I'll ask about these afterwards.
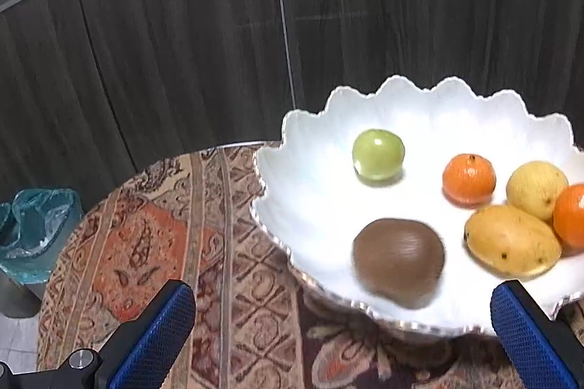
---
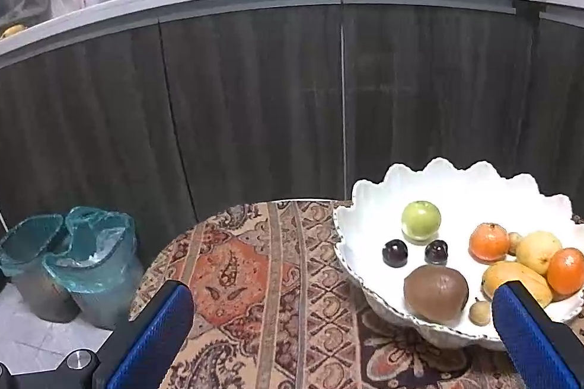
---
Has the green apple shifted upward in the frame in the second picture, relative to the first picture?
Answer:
no
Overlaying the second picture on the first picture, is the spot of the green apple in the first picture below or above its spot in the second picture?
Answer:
above
